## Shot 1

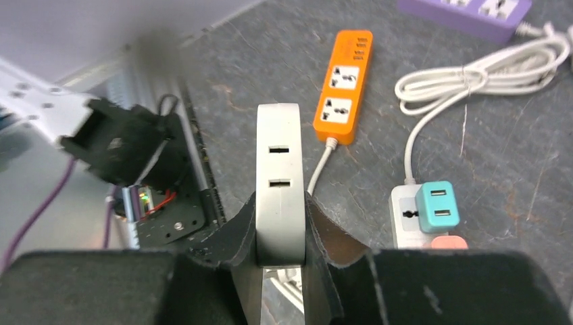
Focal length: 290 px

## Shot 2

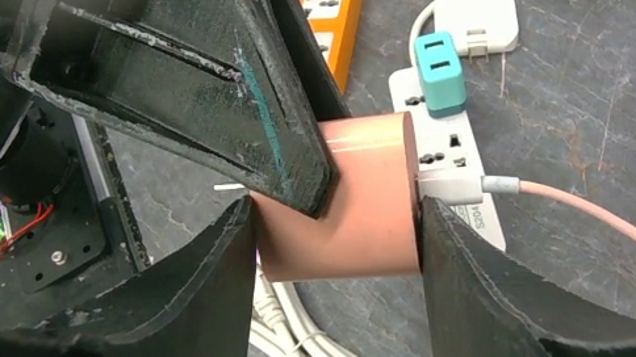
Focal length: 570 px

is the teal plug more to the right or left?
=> right
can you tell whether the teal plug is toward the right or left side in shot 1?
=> right
